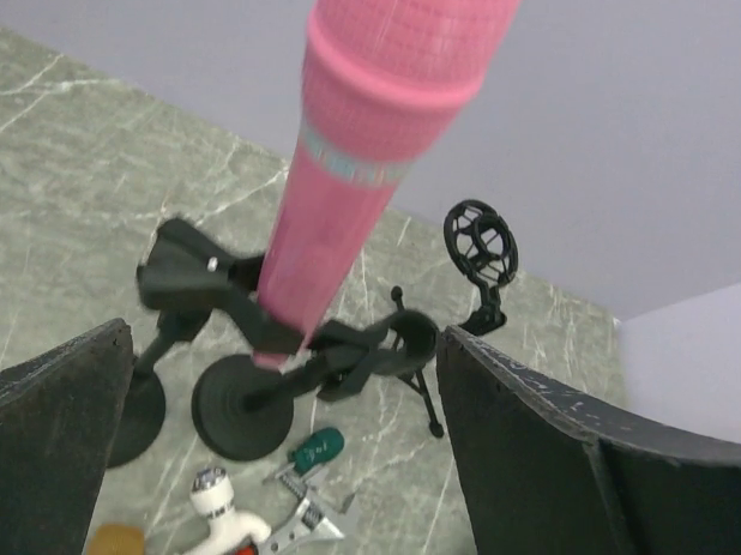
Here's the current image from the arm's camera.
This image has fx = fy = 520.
[request] How far left/right must the TCP travel to sit in line with the green-handled screwdriver at pixel column 319, row 450, in m? Number only. Count right as positive.
[reply] 0.02
[request] Compared with the jaws, is the pink microphone at pixel column 403, row 34 on the left or the right?
[reply] right
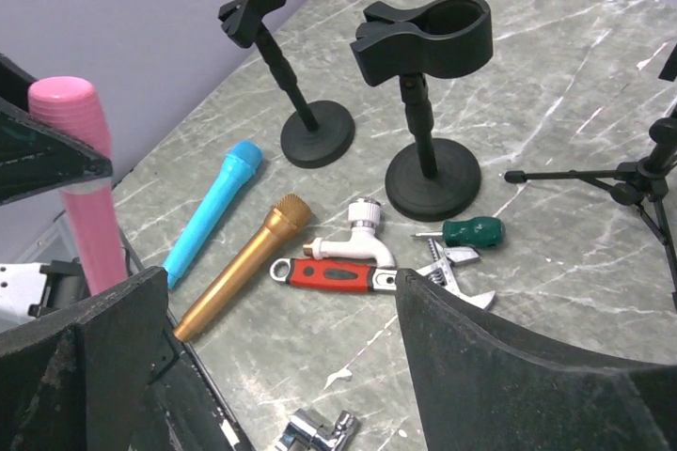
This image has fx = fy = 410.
[request] How far left/right must the TCP travel to sit in line with the black round-based stand at pixel column 313, row 147, in m? Number only. Positive means right.
[reply] 0.03
[request] Compared with the jaws, is the green-handled screwdriver at pixel column 477, row 232 on the left or the right?
[reply] right
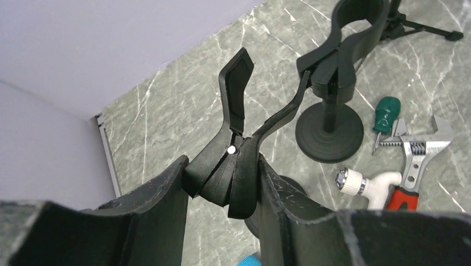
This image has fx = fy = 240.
[request] How far left/right must the TCP travel to sit in line with the green-handled screwdriver at pixel column 388, row 107, in m? Number only. Positive means right.
[reply] 0.24
[request] Compared with the jaws, is the steel wrench at pixel column 422, row 146 on the left or the right?
[reply] right
